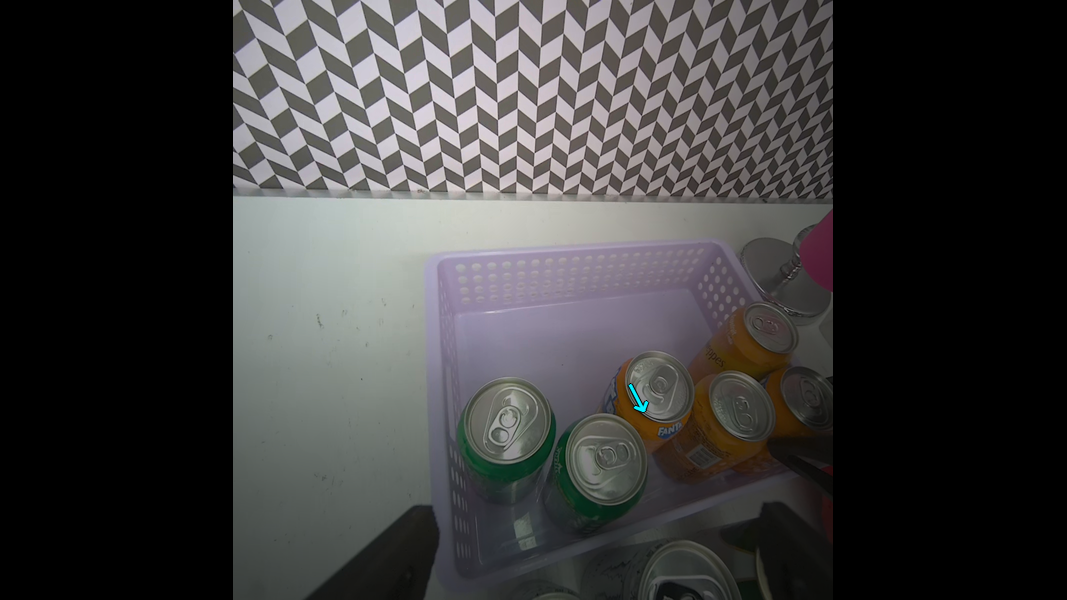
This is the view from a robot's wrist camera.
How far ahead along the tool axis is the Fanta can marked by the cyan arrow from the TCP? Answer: 12.3cm
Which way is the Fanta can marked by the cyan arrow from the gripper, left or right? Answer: Right
